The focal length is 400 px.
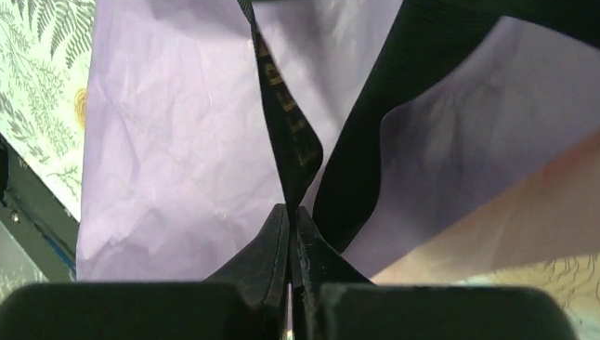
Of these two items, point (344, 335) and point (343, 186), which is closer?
point (344, 335)

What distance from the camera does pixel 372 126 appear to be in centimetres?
15.7

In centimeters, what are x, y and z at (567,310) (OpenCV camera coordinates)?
(10.1, 5.3, 15.4)

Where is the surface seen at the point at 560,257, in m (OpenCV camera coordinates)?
(0.095, 0.032, 0.148)

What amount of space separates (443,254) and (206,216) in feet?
0.36

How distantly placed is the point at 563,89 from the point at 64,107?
0.32 metres

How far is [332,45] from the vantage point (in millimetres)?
165

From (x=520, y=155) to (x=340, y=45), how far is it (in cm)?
7.9

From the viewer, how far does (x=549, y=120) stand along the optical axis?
13.5 cm

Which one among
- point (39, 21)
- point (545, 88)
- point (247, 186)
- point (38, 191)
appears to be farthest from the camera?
point (38, 191)

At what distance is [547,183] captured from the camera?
0.14 meters

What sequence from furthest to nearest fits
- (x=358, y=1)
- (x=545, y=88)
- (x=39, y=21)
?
1. (x=39, y=21)
2. (x=358, y=1)
3. (x=545, y=88)

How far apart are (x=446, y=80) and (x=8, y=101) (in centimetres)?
38.4

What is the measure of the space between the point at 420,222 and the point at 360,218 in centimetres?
2.6

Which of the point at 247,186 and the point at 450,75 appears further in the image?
the point at 247,186

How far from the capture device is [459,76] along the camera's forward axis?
0.14m

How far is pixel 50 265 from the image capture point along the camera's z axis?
0.41m

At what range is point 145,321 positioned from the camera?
0.03m

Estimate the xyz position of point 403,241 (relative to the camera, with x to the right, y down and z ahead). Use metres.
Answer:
(0.045, 0.031, 0.177)

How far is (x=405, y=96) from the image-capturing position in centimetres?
15.1

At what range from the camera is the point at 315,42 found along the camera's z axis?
6.54 inches

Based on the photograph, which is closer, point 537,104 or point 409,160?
point 537,104

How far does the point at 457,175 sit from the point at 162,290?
14.1 centimetres
